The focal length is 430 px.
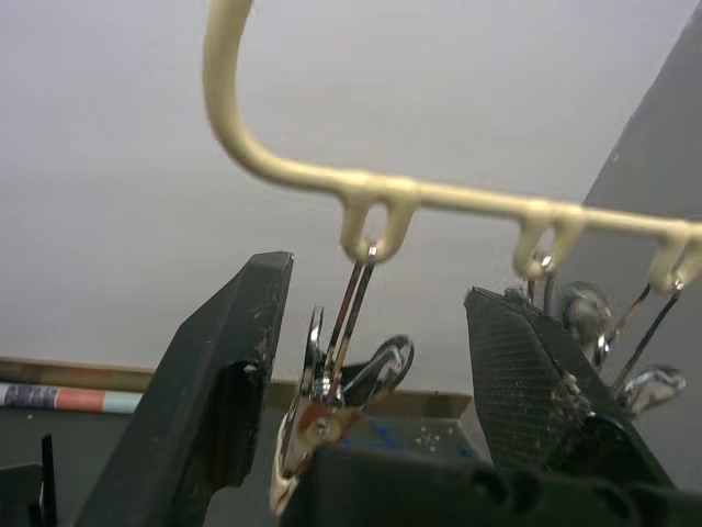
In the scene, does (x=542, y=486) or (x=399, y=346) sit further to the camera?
(x=399, y=346)

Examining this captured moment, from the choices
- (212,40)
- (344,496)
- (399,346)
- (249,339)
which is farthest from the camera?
(399,346)

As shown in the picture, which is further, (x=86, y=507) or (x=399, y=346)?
(x=399, y=346)

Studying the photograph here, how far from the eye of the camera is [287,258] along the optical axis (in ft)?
0.344

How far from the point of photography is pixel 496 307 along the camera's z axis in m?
0.097

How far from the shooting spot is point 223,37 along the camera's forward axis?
0.098m

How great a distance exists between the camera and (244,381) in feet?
0.216

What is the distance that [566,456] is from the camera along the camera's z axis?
6.5 cm

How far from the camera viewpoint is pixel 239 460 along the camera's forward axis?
7.3cm

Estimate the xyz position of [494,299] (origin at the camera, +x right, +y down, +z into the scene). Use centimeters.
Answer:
(3.4, 0.8, 10.1)

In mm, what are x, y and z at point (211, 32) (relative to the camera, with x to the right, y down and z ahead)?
(-31, -53, 98)

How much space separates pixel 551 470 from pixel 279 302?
0.174ft

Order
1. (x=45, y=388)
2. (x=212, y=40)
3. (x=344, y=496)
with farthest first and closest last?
(x=45, y=388)
(x=212, y=40)
(x=344, y=496)

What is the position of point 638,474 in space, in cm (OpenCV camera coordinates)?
(4.2, 3.0, 6.1)

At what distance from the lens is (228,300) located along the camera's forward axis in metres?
0.079

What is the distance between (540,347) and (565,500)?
0.093ft

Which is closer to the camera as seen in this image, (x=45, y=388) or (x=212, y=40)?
(x=212, y=40)

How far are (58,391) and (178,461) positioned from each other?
1089 mm

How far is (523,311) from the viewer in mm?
87

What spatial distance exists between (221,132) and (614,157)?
102.3cm

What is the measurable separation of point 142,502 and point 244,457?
0.078 ft

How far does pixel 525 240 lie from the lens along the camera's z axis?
119 millimetres

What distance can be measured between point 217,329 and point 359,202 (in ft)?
0.161
